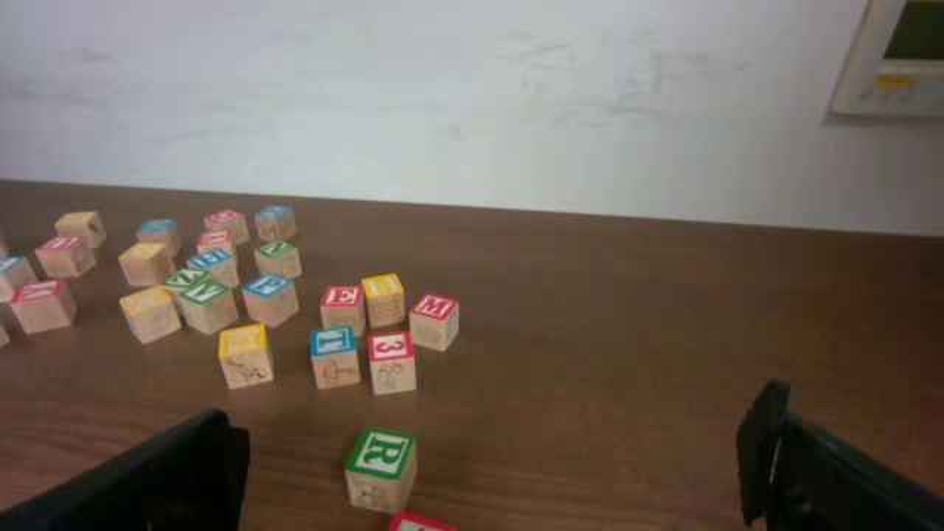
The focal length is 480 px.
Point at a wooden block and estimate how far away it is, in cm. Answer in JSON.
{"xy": [40, 303], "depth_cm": 38.3}
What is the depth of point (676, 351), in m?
0.385
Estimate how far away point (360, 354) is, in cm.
37.3
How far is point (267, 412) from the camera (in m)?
0.321
